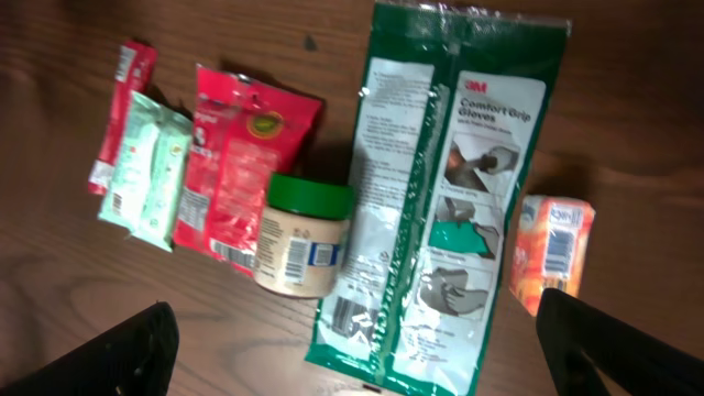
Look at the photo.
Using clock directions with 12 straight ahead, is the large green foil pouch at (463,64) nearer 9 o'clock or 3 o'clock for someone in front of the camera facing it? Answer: 9 o'clock
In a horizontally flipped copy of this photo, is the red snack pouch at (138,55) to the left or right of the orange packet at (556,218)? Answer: right
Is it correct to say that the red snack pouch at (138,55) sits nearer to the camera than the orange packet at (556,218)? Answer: no
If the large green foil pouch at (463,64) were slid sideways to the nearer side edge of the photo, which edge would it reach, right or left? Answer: right
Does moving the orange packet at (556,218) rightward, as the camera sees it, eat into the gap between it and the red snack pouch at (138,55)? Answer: no
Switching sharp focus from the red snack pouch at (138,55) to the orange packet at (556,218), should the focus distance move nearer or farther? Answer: nearer
